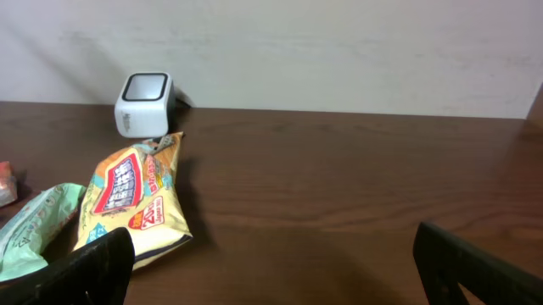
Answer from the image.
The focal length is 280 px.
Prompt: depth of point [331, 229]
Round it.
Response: Looks like 12 inches.

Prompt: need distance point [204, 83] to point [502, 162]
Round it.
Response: Roughly 22 inches.

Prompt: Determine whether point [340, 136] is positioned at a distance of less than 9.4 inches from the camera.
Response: No

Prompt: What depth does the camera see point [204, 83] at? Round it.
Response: I'd say 23 inches.

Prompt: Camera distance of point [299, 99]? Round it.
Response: 23 inches.

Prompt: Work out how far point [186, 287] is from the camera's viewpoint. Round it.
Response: It's about 10 inches away.

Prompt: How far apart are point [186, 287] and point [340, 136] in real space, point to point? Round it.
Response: The distance is about 14 inches.

